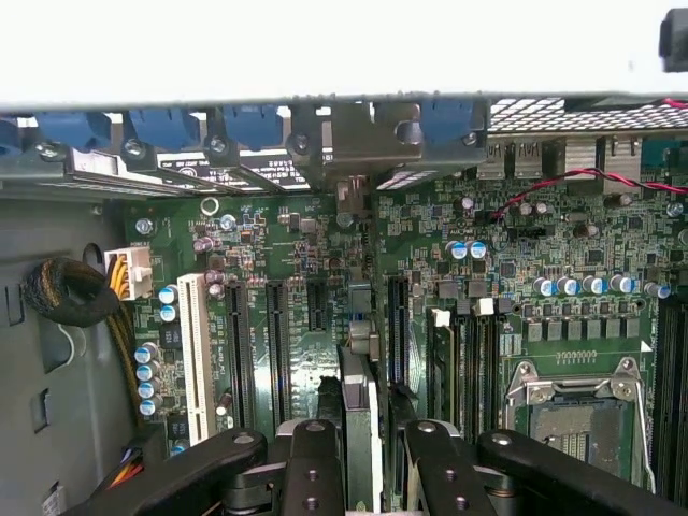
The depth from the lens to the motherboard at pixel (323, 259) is 8.5 in.
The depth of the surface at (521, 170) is 7.8 in.
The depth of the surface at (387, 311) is 8.4 in.
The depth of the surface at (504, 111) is 5.5 in.
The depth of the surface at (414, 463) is 3.4 in.
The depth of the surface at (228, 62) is 2.4 in.
